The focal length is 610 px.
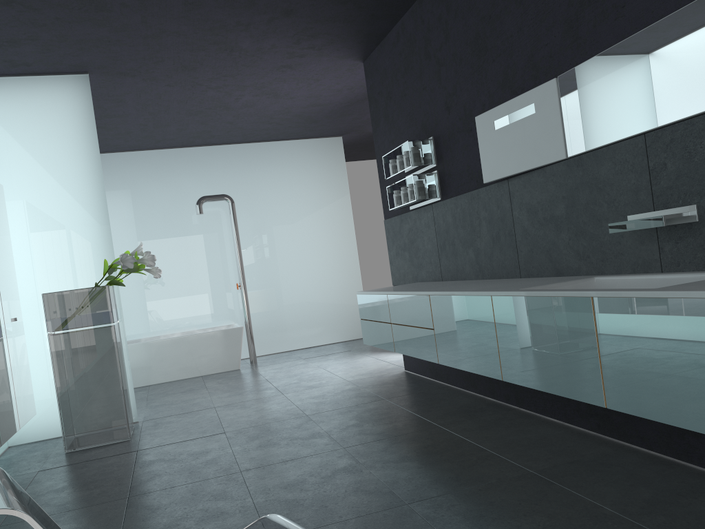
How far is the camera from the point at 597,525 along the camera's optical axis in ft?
9.33

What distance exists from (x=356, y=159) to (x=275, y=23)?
8213 mm

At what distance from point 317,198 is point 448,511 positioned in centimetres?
846

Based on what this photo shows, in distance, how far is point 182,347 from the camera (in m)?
9.28

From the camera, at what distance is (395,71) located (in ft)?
21.4

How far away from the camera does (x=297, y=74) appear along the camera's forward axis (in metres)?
7.52

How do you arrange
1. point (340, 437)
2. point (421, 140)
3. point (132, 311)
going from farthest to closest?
1. point (132, 311)
2. point (421, 140)
3. point (340, 437)

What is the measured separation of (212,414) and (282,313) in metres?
4.54

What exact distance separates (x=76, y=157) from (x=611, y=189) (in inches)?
210

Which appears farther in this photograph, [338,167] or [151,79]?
[338,167]

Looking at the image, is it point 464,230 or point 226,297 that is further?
point 226,297

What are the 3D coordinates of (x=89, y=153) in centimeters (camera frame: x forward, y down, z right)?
(650, -133, -280)

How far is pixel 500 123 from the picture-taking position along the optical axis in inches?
180

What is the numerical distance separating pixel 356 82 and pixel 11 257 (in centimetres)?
472

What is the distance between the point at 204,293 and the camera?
10.6 m

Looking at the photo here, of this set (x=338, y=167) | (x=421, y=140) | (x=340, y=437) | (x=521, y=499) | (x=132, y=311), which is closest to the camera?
(x=521, y=499)

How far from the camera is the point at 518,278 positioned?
15.6 ft

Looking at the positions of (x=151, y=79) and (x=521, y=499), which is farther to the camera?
(x=151, y=79)

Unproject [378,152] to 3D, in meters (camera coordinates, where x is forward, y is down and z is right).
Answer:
(7.35, -1.51, 0.31)

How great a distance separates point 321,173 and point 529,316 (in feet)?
27.0

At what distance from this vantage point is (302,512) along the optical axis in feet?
11.4

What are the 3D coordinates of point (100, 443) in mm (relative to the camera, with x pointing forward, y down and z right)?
(5741, 1555, -2367)

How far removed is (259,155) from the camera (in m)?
10.9
